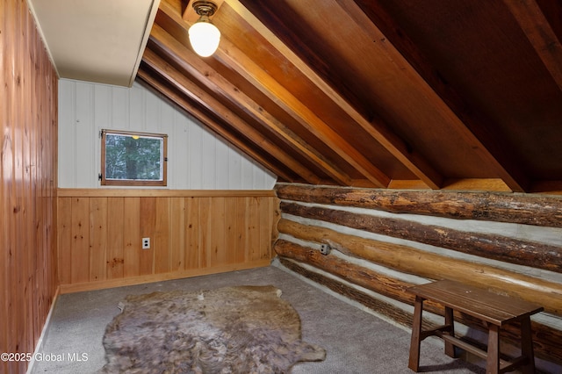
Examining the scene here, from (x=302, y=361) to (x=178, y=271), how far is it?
2453 mm

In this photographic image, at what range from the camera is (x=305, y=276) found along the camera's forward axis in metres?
4.23

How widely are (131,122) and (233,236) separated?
1.95m

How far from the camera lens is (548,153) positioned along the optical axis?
191 centimetres

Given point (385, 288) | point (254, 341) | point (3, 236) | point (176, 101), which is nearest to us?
point (3, 236)

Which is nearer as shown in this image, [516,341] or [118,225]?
[516,341]

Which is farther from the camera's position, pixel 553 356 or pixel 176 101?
pixel 176 101

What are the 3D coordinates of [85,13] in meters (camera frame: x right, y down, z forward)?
(-1.26, -1.11, 2.16)

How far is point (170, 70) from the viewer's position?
3.21 m

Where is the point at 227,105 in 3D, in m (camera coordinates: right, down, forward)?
(-0.54, -0.83, 3.45)

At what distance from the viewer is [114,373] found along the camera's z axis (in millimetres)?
2111

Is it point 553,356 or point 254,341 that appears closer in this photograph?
point 553,356

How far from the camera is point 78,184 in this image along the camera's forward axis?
12.3 ft

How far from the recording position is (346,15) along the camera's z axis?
1.72 metres

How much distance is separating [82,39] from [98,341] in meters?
2.29

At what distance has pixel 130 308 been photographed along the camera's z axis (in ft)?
10.5

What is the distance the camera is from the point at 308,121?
107 inches

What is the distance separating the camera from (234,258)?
4.68 m

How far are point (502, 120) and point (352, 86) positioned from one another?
2.92ft

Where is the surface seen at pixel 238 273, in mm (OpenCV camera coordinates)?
(-569, 1155, 4496)

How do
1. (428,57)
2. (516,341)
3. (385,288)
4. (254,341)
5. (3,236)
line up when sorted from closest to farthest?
(3,236) < (428,57) < (516,341) < (254,341) < (385,288)

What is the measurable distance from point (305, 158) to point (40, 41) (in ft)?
8.30

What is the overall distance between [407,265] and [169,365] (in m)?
1.95
